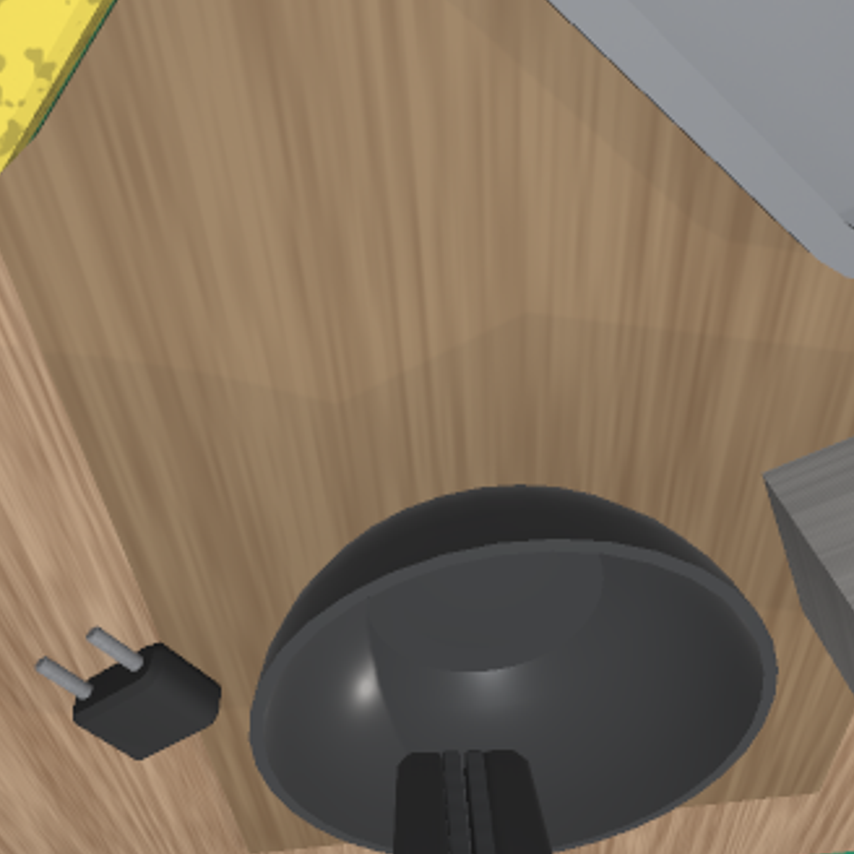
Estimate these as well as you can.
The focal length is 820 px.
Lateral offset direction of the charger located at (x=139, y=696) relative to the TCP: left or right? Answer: left
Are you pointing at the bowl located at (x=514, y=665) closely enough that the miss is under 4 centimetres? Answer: no
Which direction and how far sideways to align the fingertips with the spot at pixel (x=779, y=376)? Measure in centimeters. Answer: 7.8 right
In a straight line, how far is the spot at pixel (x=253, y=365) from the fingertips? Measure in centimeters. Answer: 9.4
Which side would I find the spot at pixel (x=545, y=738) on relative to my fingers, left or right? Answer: right
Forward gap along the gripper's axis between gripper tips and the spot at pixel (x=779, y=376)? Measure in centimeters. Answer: 8.9
